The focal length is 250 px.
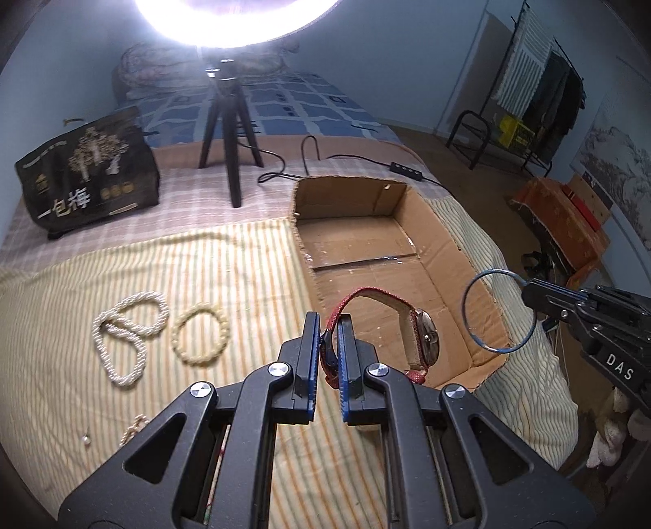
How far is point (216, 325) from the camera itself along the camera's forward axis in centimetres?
21.7

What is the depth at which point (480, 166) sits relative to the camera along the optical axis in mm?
1650

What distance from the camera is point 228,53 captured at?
219mm

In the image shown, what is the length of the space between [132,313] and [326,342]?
8.69 inches

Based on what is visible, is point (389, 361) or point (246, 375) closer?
point (246, 375)

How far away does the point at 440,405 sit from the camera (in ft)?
0.207

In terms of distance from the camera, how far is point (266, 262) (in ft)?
0.900

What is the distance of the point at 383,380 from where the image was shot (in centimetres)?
7.4

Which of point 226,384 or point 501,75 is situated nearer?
point 226,384

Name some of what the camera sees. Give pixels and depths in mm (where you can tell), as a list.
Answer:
- black bag [87,171]
- tripod [230,134]: 287 mm

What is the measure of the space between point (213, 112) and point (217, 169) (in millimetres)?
106

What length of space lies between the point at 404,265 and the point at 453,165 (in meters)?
1.565

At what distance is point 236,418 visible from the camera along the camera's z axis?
0.182 feet

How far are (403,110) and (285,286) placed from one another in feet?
6.385

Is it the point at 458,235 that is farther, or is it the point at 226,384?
the point at 458,235

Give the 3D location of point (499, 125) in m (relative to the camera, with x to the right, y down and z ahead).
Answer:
(1.474, -1.113, 1.535)

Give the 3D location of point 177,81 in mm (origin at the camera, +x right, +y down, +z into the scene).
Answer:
(-591, -699, 684)

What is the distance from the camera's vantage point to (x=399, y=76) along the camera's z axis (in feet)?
4.644
